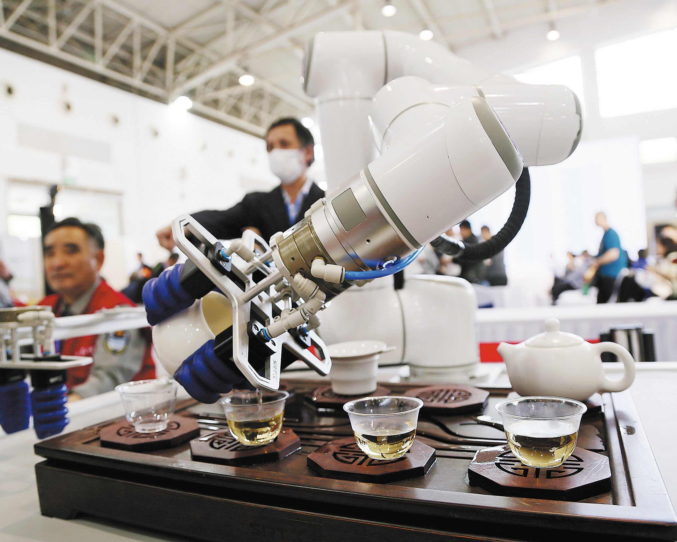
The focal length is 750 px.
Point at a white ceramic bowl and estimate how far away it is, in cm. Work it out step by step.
Location: (191, 329)
Edge pixels: (157, 356), (228, 300)
Size in pixels = sqrt((228 - 157)^2 + (356 - 300)^2) = 90 px
Actual size: about 9.7 cm
Distance from the camera = focal length * actual size / size in pixels = 750 * 9.7 / 90 = 80.8 cm
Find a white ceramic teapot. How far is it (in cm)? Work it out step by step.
Location: (563, 365)
Edge pixels: (503, 360), (634, 372)
Size in pixels = sqrt((634 - 503)^2 + (372 - 360)^2) = 132 px
Actual size: about 13.6 cm
Distance from the camera = focal length * actual size / size in pixels = 750 * 13.6 / 132 = 77.3 cm
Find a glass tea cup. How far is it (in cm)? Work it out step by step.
Location: (542, 428)
Edge pixels: (502, 421), (577, 433)
Size in pixels = sqrt((577 - 502)^2 + (433 - 421)^2) = 76 px
Actual size: about 6.4 cm
Distance from the camera = focal length * actual size / size in pixels = 750 * 6.4 / 76 = 63.2 cm
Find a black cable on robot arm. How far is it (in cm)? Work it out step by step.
Location: (497, 238)
Edge pixels: (454, 260), (531, 193)
Size in pixels = sqrt((531 - 454)^2 + (260 - 193)^2) = 102 px
Actual size: about 11.4 cm
Distance from the camera = focal length * actual size / size in pixels = 750 * 11.4 / 102 = 83.8 cm
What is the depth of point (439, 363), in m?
1.054
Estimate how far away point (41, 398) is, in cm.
91.0
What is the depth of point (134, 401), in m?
0.798
